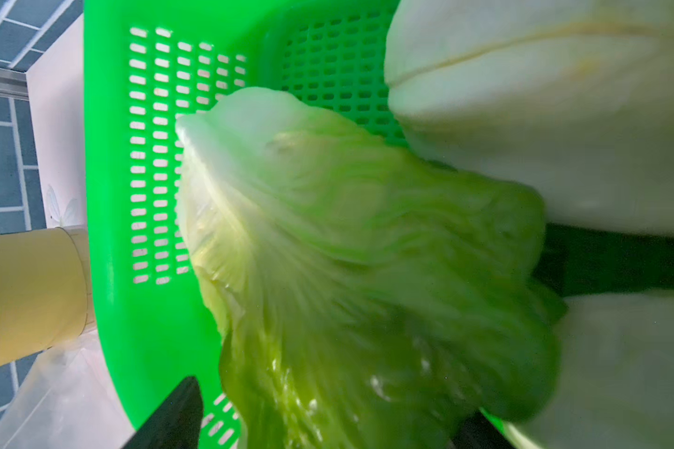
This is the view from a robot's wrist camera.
Question: Tell me how far the end effector's fingertips are from the bagged cabbage at column 567, row 55. I need it in centimeters. Number only.
Answer: 10.1

